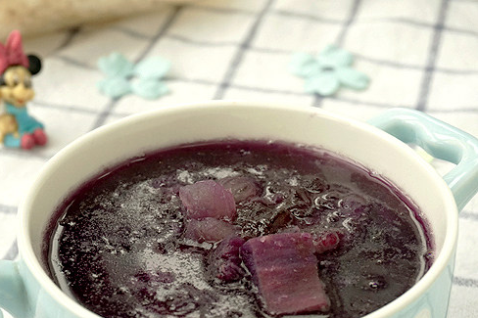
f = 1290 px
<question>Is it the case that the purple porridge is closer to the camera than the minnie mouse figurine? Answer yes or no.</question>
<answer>Yes.</answer>
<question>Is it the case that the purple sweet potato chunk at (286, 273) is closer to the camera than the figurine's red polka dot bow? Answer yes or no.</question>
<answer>Yes.</answer>
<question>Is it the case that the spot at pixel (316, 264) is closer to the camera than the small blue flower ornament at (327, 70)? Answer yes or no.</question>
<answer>Yes.</answer>
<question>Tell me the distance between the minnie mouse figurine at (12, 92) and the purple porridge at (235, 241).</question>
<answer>Approximately 18.4 centimetres.</answer>
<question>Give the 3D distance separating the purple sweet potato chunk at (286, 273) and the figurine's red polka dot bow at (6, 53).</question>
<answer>Approximately 21.0 centimetres.</answer>
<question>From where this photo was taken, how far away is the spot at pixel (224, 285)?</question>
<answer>Approximately 34.6 centimetres.</answer>
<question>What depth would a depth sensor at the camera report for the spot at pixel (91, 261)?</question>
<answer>Approximately 35.8 centimetres.</answer>
